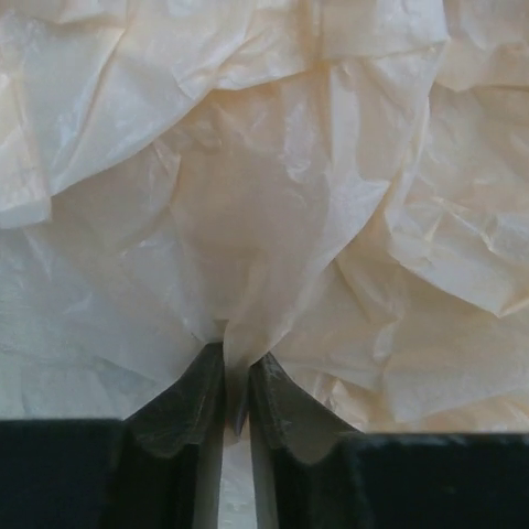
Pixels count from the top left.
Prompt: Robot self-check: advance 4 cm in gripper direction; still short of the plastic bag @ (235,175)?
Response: no

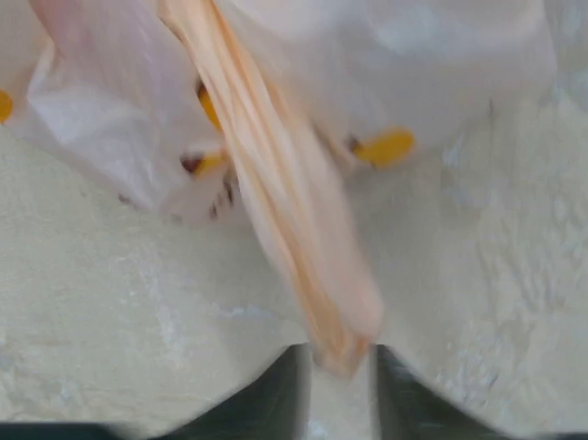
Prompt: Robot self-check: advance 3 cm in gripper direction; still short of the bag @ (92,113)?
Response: yes

